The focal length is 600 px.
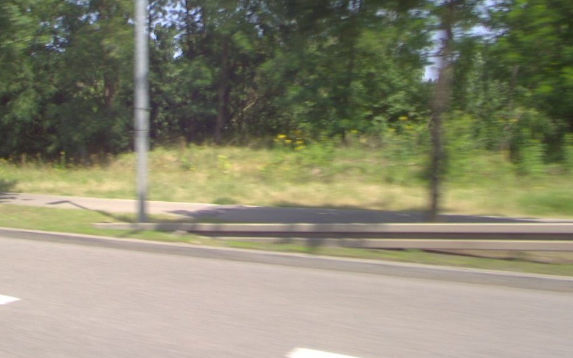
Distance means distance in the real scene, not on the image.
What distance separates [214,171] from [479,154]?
747cm

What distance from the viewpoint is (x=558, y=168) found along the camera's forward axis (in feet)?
51.8

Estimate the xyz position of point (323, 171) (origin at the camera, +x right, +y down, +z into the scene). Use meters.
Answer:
(1.00, -0.22, 17.57)

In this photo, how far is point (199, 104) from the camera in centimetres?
2432

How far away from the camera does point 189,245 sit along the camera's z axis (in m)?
8.62

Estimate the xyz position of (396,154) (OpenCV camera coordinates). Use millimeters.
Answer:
(3160, -715, 18652)

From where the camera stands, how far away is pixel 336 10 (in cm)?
1027

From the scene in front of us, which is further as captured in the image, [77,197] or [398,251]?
[77,197]

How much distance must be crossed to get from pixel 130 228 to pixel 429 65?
1345cm

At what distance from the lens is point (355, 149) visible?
19946 mm

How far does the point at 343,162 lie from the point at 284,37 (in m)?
7.07

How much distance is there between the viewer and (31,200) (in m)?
14.1

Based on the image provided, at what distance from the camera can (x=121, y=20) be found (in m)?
19.6

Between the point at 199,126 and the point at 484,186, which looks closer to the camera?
the point at 484,186

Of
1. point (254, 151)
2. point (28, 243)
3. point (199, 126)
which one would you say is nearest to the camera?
point (28, 243)

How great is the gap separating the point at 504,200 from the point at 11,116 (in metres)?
17.3

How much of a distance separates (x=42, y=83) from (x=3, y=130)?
7310mm

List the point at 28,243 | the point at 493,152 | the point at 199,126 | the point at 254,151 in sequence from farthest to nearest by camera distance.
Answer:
the point at 199,126
the point at 254,151
the point at 493,152
the point at 28,243

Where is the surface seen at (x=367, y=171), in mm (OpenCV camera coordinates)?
(2140, -205, 17131)

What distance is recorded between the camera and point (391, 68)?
81.2 feet

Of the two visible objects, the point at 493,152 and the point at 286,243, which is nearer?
the point at 286,243

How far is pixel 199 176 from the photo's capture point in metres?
18.1

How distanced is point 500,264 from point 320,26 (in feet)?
15.7
